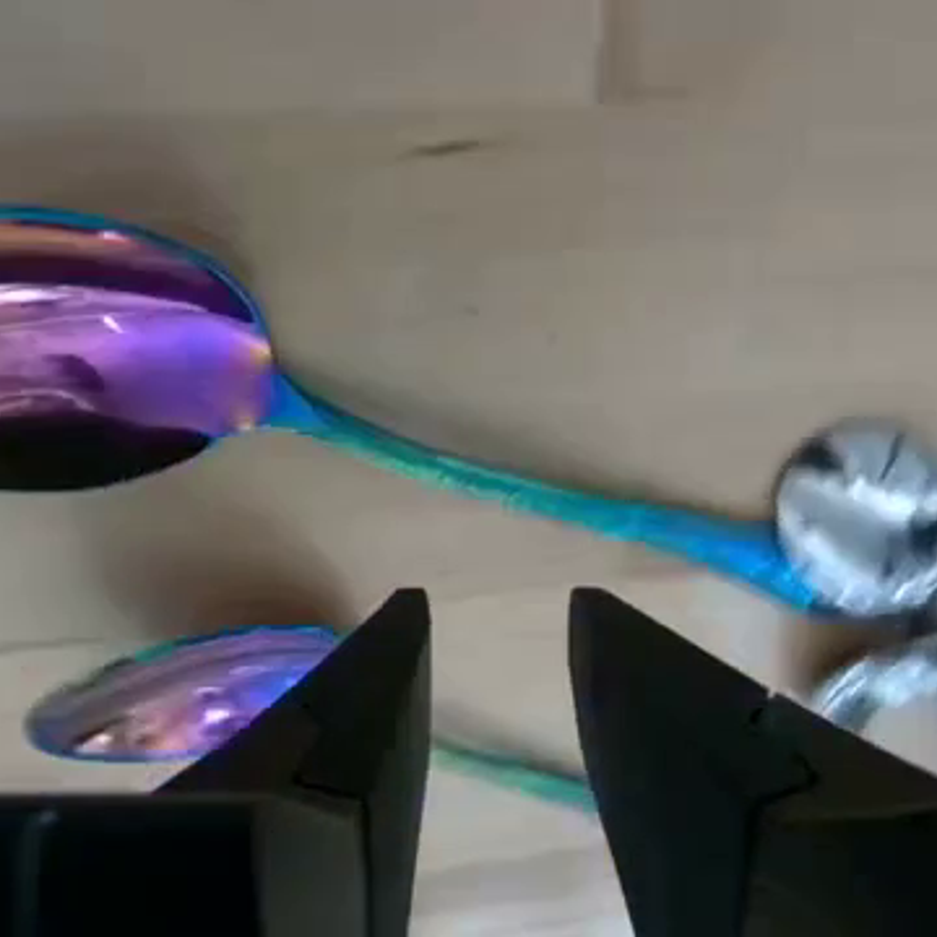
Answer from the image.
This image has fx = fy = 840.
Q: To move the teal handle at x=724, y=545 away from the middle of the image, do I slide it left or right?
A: Right
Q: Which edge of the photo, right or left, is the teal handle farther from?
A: Left
